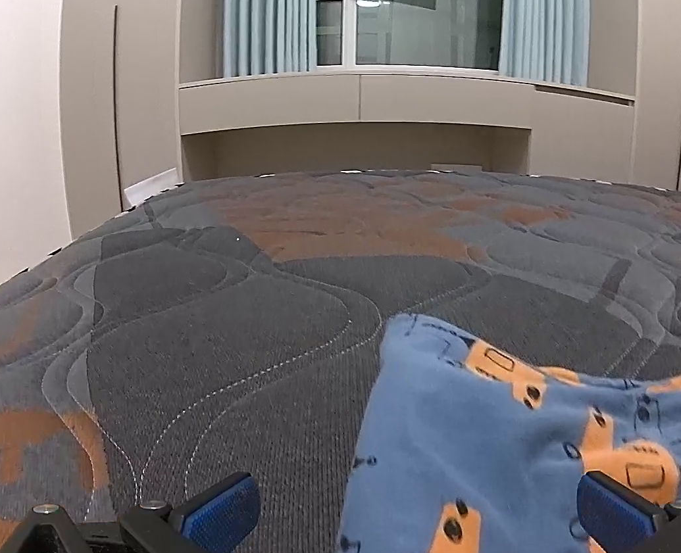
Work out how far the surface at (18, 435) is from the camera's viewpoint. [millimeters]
240 mm

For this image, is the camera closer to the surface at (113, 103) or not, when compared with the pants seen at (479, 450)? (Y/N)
N

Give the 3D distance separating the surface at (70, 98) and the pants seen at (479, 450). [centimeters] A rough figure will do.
213 cm

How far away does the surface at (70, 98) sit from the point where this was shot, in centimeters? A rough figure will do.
172 cm

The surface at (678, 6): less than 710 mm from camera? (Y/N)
N

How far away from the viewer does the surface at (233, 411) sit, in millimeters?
272 mm

